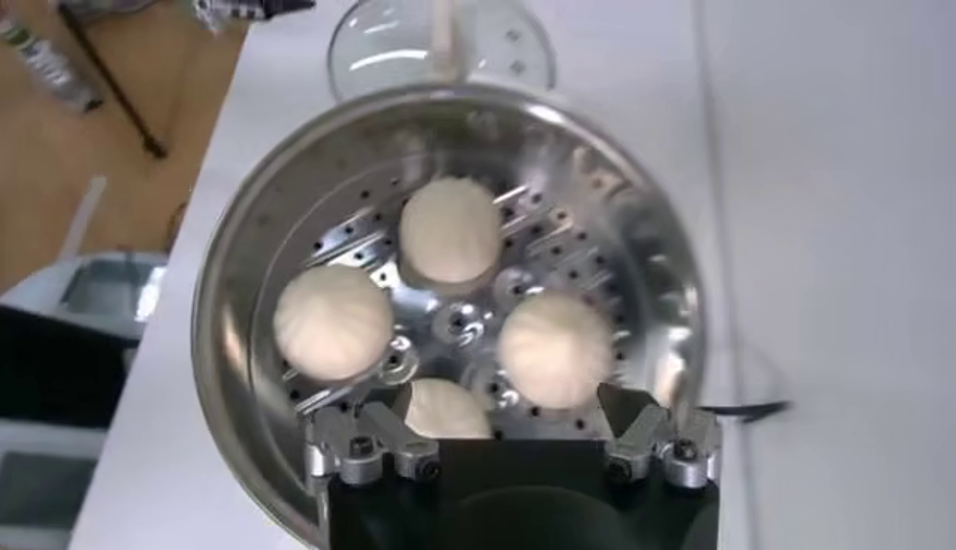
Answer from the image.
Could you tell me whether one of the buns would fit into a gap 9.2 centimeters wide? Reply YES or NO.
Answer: YES
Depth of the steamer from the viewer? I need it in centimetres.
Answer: around 29.4 centimeters
